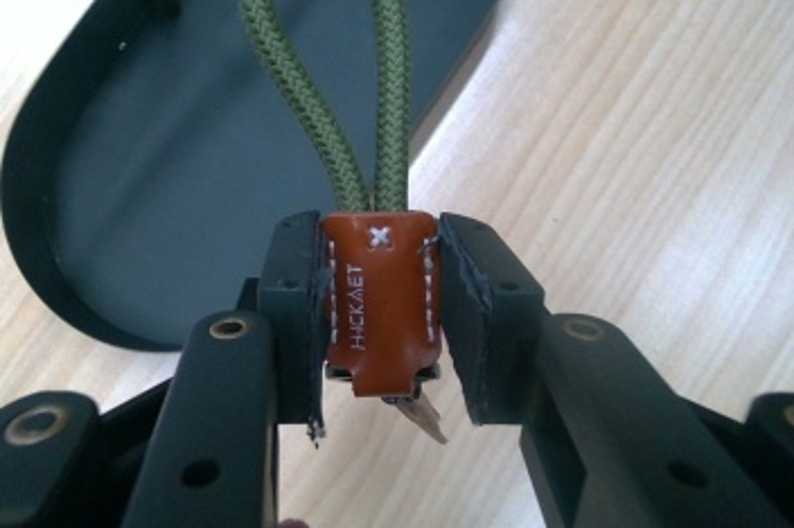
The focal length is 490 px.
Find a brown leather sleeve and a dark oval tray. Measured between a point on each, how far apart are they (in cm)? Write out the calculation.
Brown leather sleeve: at (380, 247), depth: about 10.1 cm
Dark oval tray: at (159, 168), depth: about 24.5 cm
Offset in the image plane: about 11.0 cm
Depth offset = 24.5 - 10.1 = 14.4 cm
Straight-line distance = sqrt(offset in the image plane^2 + depth offset^2) = sqrt(11.0^2 + 14.4^2) = 18.1 cm
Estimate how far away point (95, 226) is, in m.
0.24
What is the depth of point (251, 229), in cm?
23.9
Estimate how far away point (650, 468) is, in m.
0.05
